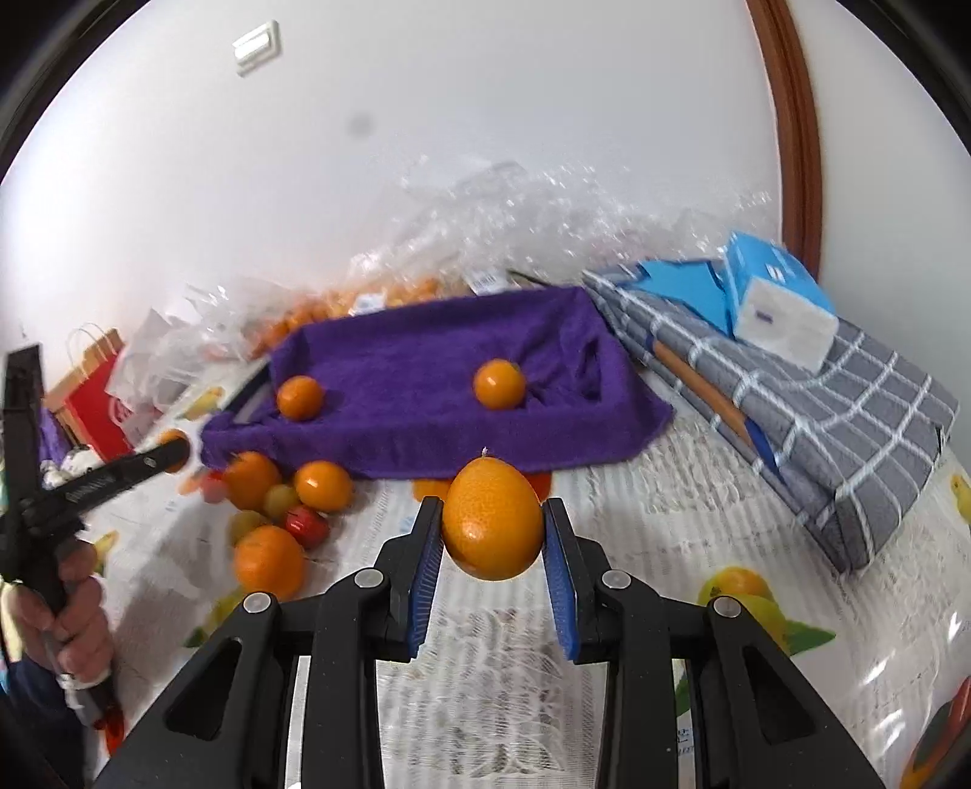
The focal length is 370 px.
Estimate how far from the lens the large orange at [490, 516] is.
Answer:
The depth is 10 cm.
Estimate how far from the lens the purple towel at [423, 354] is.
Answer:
The depth is 35 cm.
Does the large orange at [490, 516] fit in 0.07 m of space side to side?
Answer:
yep
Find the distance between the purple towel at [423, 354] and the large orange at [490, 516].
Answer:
Approximately 27 cm.
